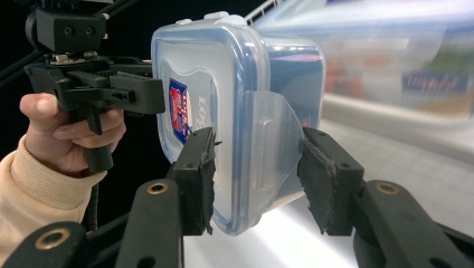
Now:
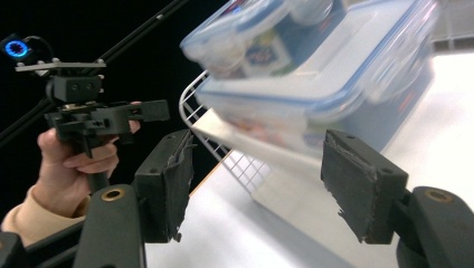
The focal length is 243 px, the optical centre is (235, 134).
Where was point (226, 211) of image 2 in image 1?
hidden
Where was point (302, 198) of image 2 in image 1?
hidden
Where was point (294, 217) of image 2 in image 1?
hidden
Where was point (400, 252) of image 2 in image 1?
on the gripper
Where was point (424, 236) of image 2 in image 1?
on the gripper
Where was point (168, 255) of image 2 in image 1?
hidden
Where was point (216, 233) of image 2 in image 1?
hidden
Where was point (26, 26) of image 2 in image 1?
out of view
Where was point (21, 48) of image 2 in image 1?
out of view
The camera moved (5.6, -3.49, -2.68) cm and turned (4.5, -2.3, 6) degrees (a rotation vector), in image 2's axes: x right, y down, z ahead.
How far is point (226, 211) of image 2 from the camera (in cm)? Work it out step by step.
In image 1: hidden, so can't triangulate
Depth by eye ≈ 50.3 cm
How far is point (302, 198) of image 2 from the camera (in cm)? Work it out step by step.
In image 1: hidden, so can't triangulate
Depth by eye ≈ 40.6 cm
